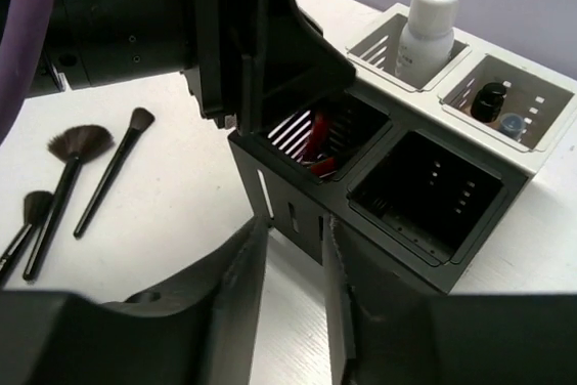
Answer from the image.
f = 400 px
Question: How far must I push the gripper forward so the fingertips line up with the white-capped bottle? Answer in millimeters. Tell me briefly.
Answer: 206 millimeters in the pointing direction.

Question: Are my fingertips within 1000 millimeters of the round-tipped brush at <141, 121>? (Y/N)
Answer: Y.

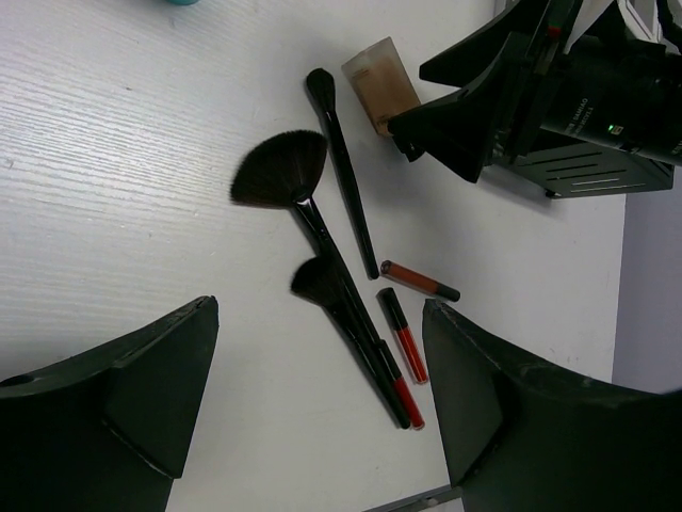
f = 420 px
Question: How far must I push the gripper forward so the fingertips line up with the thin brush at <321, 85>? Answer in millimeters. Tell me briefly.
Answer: 217 millimeters in the pointing direction.

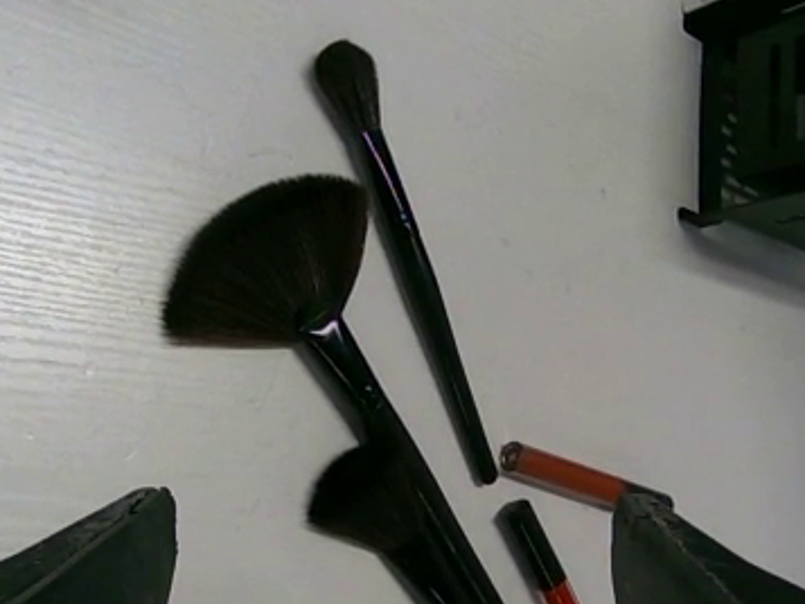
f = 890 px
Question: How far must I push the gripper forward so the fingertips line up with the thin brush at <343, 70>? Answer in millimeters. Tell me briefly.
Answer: 203 millimeters in the pointing direction.

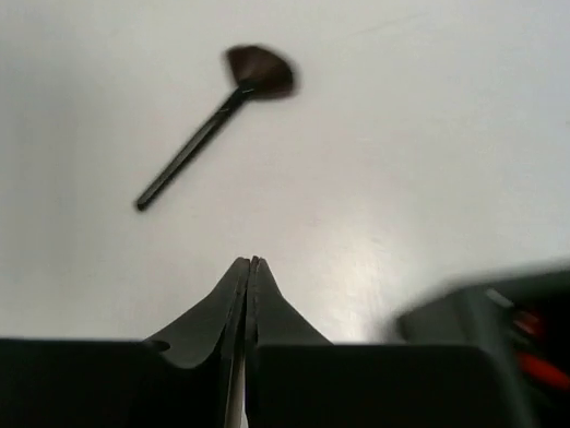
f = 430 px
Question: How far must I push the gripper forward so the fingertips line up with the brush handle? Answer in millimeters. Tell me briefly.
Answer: 206 millimeters in the pointing direction.

